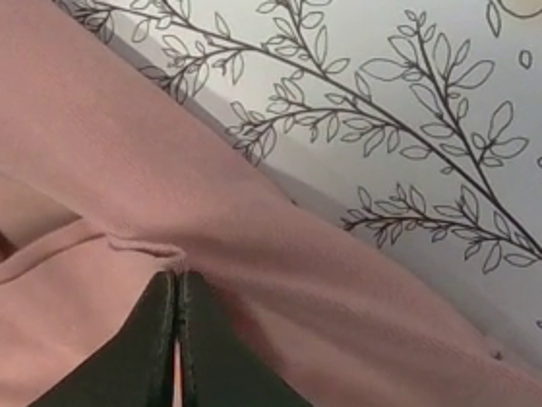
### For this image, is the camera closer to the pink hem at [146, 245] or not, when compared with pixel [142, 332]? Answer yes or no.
No.

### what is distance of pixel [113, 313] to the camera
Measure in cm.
18.4 cm.

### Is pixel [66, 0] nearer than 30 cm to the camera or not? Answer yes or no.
Yes.

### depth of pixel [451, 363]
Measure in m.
0.154 m.

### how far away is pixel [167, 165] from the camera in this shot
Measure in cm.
16.6 cm.

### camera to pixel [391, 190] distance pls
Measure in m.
0.162 m.

